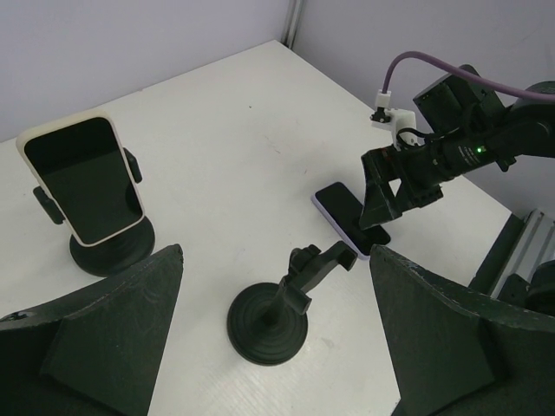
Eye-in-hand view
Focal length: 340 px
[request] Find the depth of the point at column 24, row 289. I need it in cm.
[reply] 43.5
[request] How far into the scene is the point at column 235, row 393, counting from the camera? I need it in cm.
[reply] 41.8
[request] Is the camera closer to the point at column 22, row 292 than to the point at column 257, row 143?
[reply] yep
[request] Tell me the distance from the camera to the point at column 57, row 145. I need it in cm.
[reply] 28.0
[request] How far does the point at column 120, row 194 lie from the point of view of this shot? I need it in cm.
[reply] 35.5
